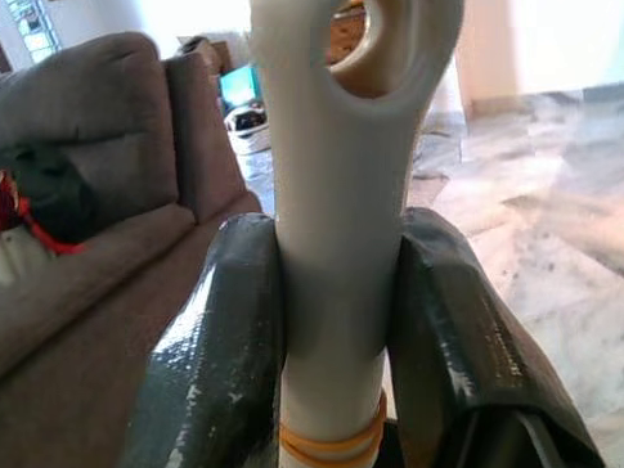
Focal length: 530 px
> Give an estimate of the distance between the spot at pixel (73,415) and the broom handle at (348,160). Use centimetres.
approximately 94.0 centimetres
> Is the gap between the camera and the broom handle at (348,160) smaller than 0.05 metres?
no
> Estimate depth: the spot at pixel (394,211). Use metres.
approximately 0.077 metres
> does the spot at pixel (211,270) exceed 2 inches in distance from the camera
yes
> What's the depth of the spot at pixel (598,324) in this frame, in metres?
approximately 1.126 metres
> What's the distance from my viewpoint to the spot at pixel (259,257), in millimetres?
approximately 76 millimetres
